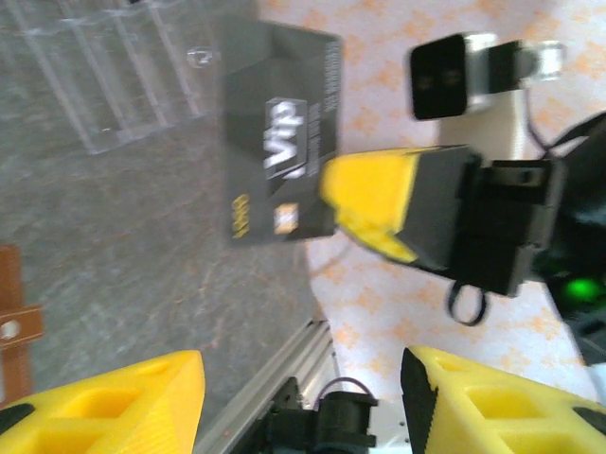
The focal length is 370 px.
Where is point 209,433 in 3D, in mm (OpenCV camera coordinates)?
(-97, 226, 405)

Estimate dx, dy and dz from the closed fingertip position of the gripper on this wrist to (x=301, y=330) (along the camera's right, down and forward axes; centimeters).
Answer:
(0.4, 15.1, 58.0)

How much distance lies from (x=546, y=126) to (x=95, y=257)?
0.69 meters

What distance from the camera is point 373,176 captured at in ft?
0.51

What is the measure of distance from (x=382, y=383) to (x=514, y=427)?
0.80 metres

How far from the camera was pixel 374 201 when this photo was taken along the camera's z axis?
0.513 ft

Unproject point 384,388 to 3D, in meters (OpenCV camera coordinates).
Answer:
(0.182, 0.338, 0.780)

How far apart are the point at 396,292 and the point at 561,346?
0.29 m

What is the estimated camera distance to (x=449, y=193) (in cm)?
17.0

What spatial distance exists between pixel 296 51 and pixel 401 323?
0.70 meters

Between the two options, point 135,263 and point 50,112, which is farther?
point 135,263

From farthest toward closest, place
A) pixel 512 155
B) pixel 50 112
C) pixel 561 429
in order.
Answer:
pixel 50 112, pixel 512 155, pixel 561 429

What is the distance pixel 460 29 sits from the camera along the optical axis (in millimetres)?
651

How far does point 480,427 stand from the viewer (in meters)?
0.06

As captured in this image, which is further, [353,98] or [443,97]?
[353,98]

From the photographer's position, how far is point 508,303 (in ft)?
2.10

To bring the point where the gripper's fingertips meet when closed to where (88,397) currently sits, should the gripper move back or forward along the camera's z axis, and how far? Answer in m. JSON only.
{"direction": "back", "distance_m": 0.023}

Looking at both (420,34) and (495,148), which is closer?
(495,148)

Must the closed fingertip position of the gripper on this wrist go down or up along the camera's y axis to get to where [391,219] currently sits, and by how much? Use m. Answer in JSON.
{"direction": "up", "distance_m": 0.038}

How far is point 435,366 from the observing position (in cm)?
7.7

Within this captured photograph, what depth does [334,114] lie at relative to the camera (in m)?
0.16

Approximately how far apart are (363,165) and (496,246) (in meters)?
0.07

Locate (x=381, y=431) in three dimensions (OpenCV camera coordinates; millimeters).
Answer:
(99, 245, 443)

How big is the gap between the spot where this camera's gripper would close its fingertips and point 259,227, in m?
0.07

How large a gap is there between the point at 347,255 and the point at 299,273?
0.12 metres

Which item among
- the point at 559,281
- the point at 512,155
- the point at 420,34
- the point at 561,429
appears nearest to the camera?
the point at 561,429

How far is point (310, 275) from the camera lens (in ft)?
2.49
